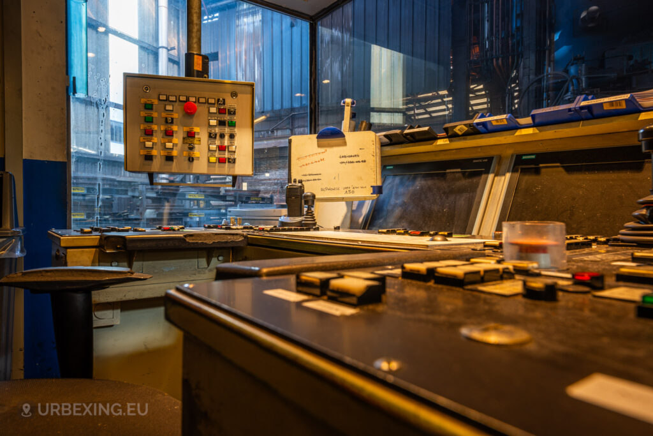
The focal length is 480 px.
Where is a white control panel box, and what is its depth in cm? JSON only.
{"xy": [188, 125], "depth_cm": 188.6}
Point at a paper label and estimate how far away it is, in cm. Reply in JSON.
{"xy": [330, 308], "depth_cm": 46.7}
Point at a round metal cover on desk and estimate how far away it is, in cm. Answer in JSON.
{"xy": [496, 334], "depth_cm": 38.6}
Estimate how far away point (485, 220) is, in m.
1.542
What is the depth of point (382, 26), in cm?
237.4
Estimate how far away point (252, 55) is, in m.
2.634
